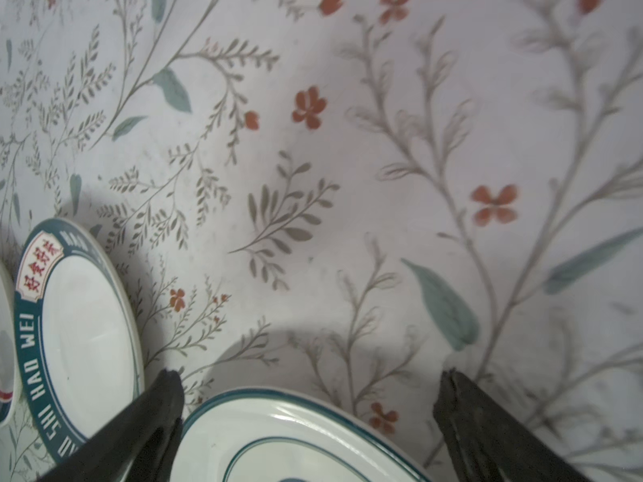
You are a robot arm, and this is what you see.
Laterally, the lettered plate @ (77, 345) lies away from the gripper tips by 19 cm left.
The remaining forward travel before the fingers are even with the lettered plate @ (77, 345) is 10 cm.
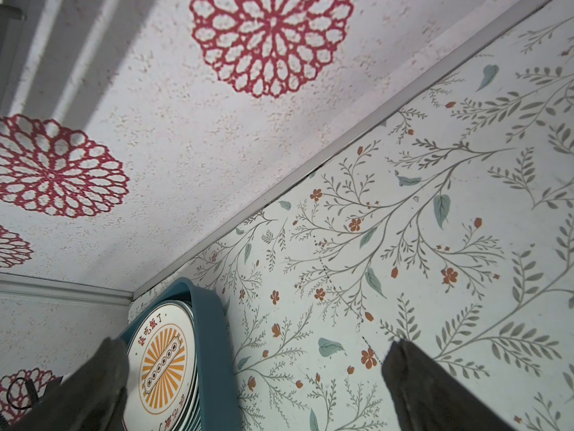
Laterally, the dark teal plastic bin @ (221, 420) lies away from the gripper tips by 5 cm left.
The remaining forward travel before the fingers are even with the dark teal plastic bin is 12 cm.
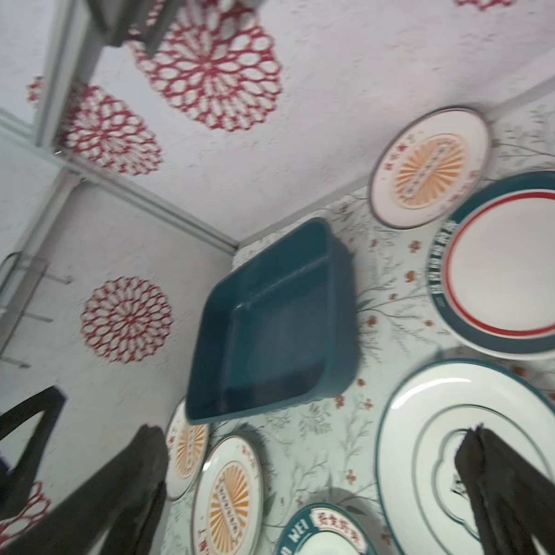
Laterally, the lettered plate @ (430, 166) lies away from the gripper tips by 16 cm right.
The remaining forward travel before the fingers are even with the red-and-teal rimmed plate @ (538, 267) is 20 cm.
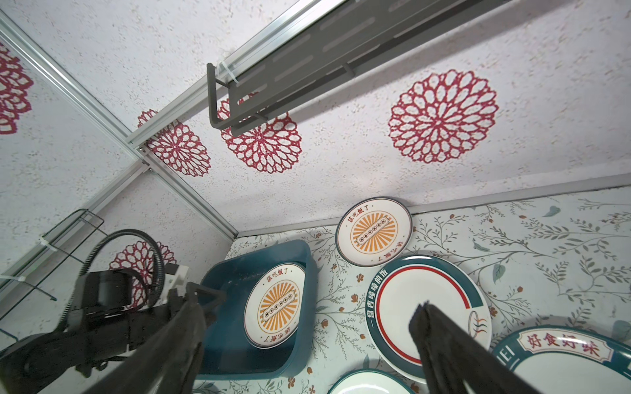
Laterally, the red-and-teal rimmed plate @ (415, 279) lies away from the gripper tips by 19 cm right.
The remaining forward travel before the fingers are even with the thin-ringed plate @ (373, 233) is 35 cm.
